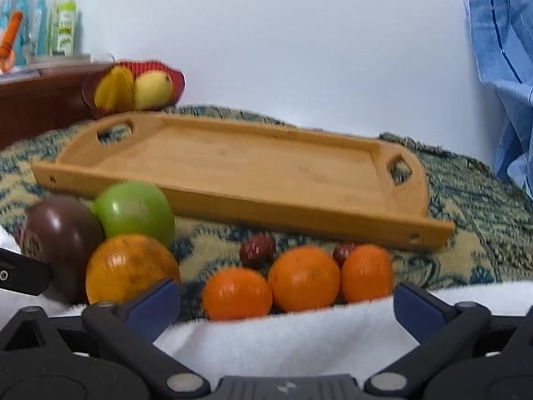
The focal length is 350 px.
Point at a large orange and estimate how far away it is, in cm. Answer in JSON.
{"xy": [304, 279], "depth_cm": 18.5}
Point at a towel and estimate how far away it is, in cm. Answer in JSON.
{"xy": [356, 340], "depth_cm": 16.1}
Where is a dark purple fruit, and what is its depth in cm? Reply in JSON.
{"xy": [62, 234], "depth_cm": 16.6}
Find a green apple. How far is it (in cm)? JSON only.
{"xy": [132, 206], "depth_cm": 20.2}
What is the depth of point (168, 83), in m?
0.616
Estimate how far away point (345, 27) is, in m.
0.749
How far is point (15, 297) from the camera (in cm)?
15.4
